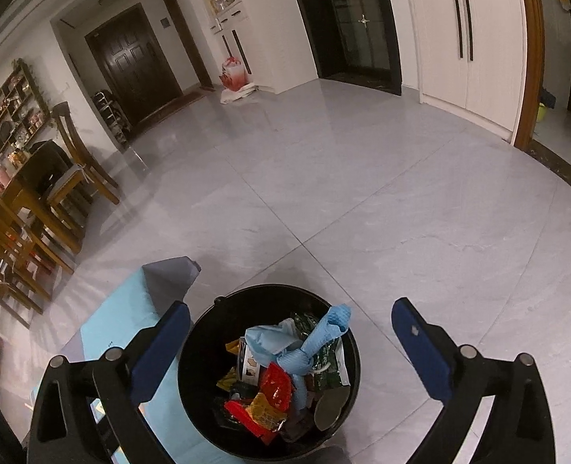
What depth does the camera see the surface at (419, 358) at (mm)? Somewhere near 80 mm.
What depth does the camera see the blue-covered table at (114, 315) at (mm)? It's roughly 396 mm from the lens.
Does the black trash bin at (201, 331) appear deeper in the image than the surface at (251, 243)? no
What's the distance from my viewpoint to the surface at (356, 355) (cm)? Approximately 23.1 cm.
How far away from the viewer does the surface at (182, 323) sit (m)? Roughly 0.104 m.
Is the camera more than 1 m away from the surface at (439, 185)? no
